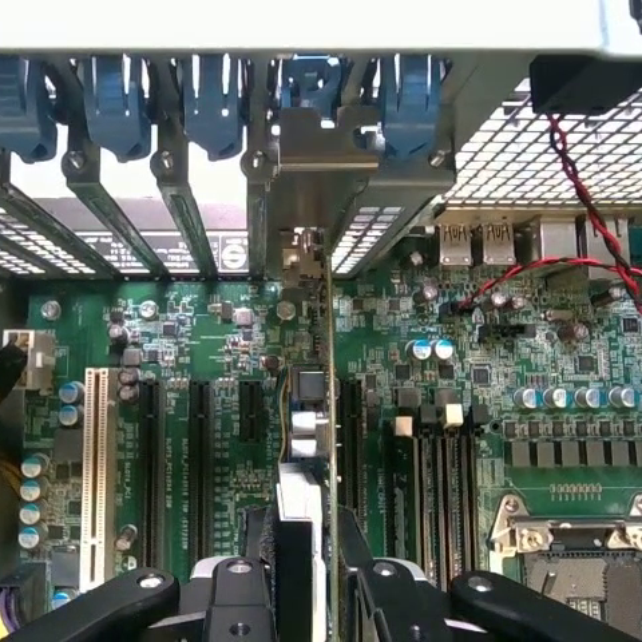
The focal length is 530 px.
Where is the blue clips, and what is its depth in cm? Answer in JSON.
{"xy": [211, 99], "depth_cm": 10.4}
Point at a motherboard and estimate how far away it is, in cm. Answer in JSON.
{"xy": [581, 363], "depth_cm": 22.4}
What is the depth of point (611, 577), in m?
0.213
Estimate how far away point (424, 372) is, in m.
0.224
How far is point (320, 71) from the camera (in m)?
0.108
